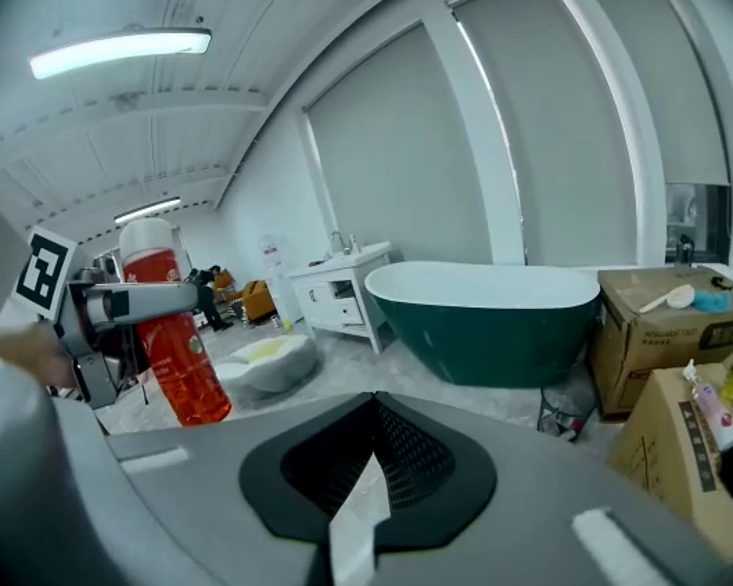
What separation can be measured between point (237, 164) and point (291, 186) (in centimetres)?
160.5

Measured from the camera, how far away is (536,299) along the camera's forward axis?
40.28 inches

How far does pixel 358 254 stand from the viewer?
178.1 cm

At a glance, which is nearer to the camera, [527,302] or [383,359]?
[527,302]

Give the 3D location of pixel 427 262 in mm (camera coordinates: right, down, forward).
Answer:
(450, -227, 1493)

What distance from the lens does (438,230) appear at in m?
1.54

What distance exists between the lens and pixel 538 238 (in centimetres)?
105.7

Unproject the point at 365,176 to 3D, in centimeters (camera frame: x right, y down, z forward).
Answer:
(-2.1, -106.9, 176.9)

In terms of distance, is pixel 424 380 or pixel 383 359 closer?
pixel 424 380

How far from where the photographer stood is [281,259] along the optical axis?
2.90 m

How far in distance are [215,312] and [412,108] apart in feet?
16.79

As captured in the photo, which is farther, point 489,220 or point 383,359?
point 383,359

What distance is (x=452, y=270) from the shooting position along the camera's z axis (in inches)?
54.41

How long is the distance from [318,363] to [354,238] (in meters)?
1.17

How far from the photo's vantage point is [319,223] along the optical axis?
7.275ft

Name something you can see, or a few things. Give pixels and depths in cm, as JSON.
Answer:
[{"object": "bathtub", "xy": [496, 317], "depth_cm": 76.3}]

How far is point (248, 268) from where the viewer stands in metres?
4.36

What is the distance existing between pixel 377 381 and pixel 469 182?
1507 millimetres
